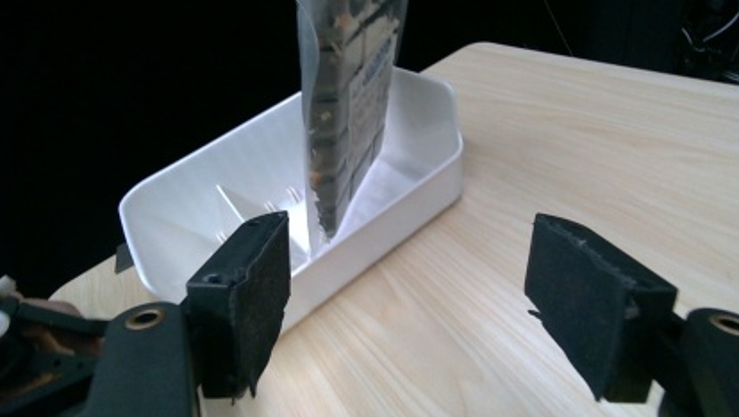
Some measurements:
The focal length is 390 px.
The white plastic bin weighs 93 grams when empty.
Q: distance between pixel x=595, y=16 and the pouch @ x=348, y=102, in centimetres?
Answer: Straight line: 126.9 cm.
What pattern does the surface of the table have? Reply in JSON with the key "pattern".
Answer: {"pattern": "wood grain"}
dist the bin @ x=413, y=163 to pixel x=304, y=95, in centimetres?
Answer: Approximately 18.3 cm.
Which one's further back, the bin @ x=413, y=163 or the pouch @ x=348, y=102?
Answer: The bin sits farther back.
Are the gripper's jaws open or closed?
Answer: The gripper's jaws are open, with a gap between them.
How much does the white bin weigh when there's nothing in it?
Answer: 93 grams
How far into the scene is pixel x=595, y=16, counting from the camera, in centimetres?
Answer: 115.3 cm from the camera.
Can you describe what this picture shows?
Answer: A gripper with two black jaws is over a light wooden table, near a white plastic bin with a clear package of dark pieces standing upright in it.
